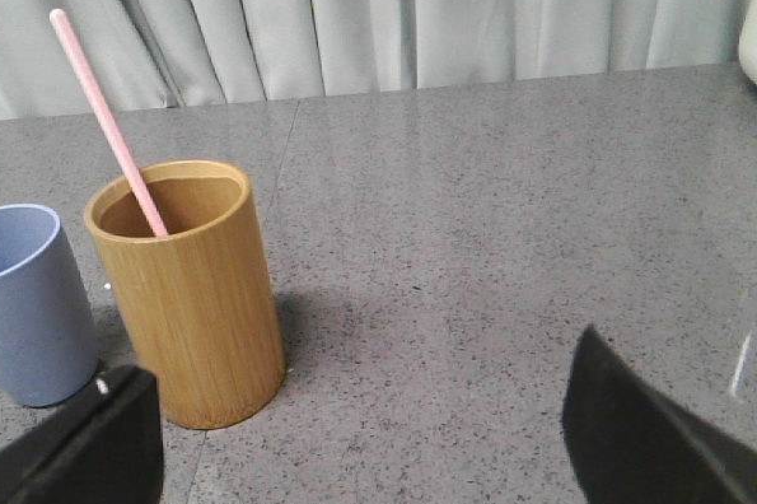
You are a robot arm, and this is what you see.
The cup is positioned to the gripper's left.
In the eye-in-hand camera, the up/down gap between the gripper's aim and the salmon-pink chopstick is 1 cm up.
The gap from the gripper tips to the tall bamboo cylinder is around 20 cm.
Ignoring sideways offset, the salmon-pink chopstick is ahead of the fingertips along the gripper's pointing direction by 23 cm.
